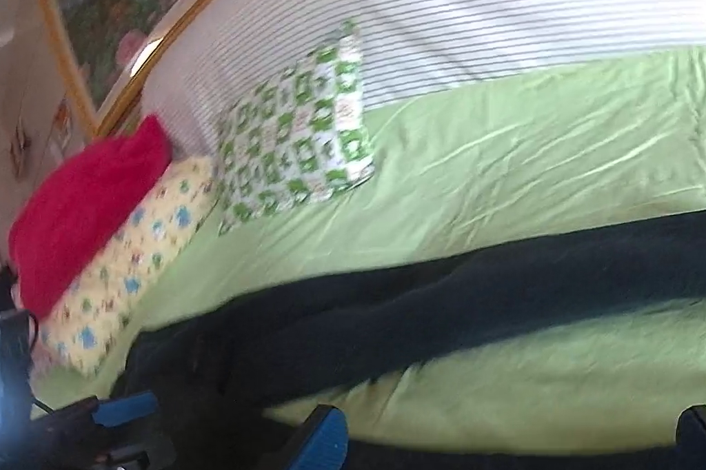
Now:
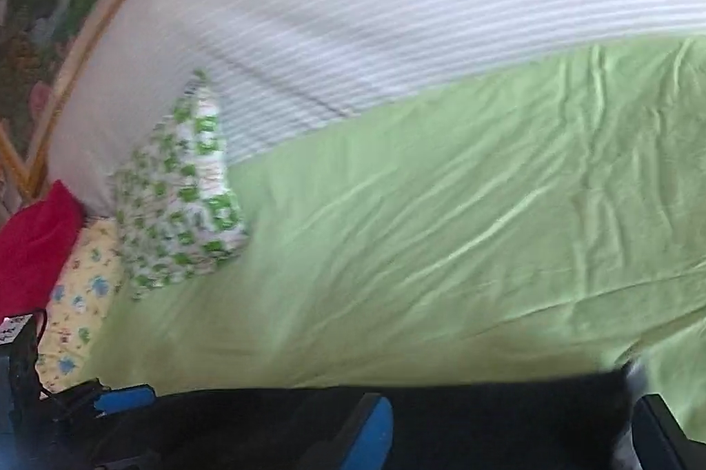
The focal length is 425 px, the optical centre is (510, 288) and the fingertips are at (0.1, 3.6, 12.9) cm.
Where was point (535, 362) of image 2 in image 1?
[689, 208]
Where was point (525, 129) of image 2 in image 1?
[645, 98]
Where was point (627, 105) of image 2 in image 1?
out of view
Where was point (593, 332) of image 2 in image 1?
out of view
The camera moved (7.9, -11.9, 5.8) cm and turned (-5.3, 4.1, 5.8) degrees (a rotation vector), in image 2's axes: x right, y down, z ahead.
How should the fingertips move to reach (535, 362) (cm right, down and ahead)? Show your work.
In image 1: (689, 208)
Lens distortion: large, but it mostly cancels out here
With the camera's turn undone = (689, 208) rotated by (5.3, -4.1, -5.8) degrees = (647, 153)
Shift in y = 153 - 362 = -209 px
Pixels from centre = 153 - 288 = -135 px
Depth = (focal length * move down - pixels from centre * move ahead) / shift = (425 * (-11.9) - (-135) * 5.8) / (-209) = (-5057.5 - (-783)) / (-209) = -4274.5 / (-209) = 20.5 cm
Right of the camera = (x - centre x) * depth / focal length = (535 - 510) * 20.5 / 425 = 1.2 cm
Down from the camera = (y - centre y) * depth / focal length = (362 - 288) * 20.5 / 425 = 3.6 cm
From the fingertips = (right, down, depth) - fingertips = (1.2, 3.6, 20.5) - (0.1, 3.6, 12.9) = (1.1, 0.0, 7.6) cm
Would closing now pinch that exact spot? no
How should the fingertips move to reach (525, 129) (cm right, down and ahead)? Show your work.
In image 1: (645, 98)
Lens distortion: too large to triangulate
Depth ≈ 33.0 cm
Right of the camera ≈ 1.2 cm
Down from the camera ≈ -13.0 cm
From the fingertips = (right, down, depth) - fingertips = (1.2, -13.0, 33.0) - (0.1, 3.6, 12.9) = (1.1, -16.6, 20.1) cm
Would closing now pinch that exact spot? no
